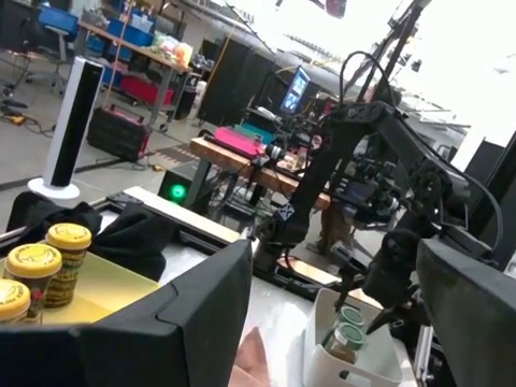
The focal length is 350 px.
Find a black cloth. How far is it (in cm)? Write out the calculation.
Position in the image: (130, 243)
Edge pixels: (13, 208), (165, 247)
Apparent span = sqrt((165 - 13)^2 + (247 - 208)^2) = 157 px
True span: about 27.4 cm
Distance from the camera = focal length * true span / apparent span = 350 * 27.4 / 157 = 61.1 cm
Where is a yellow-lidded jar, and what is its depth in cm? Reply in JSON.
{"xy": [32, 259], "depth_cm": 38.5}
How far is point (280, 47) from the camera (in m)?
4.889
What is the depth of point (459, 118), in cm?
487.9
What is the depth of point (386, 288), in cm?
46.7
